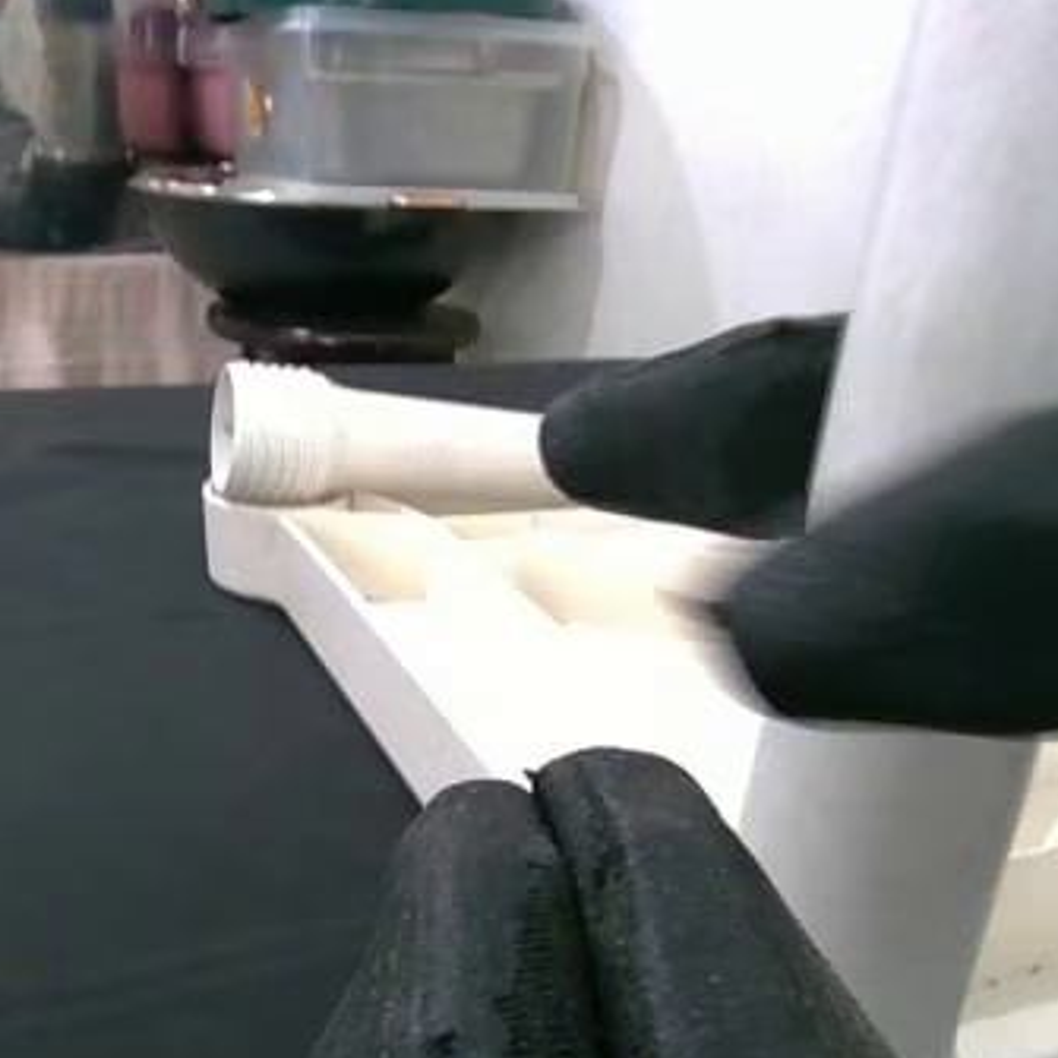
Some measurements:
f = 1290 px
The distance between the lens and the box @ (427, 105) is 949 millimetres.
A ruler laid along the box @ (427, 105) would read about 266 millimetres.
